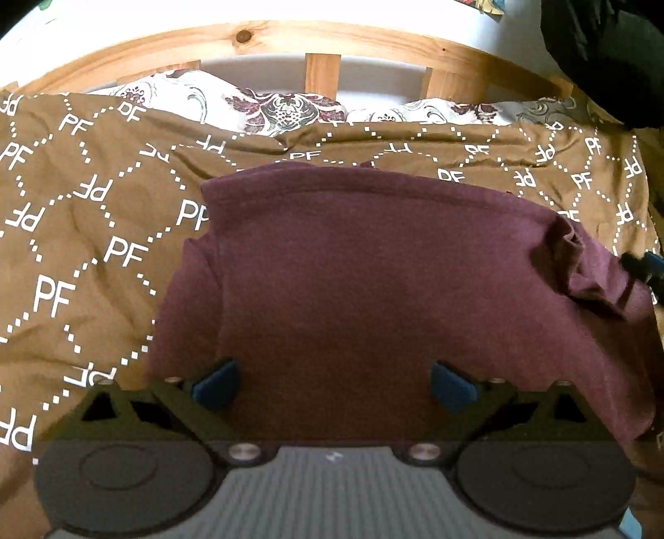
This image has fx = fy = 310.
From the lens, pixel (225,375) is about 12.3 cm away.
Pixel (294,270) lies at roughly 20.2 cm from the camera.
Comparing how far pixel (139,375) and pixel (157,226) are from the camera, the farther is pixel (157,226).
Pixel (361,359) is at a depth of 17.4 cm.
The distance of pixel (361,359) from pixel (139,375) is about 13.9 cm.
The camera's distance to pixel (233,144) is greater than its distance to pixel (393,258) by 6.6 cm.
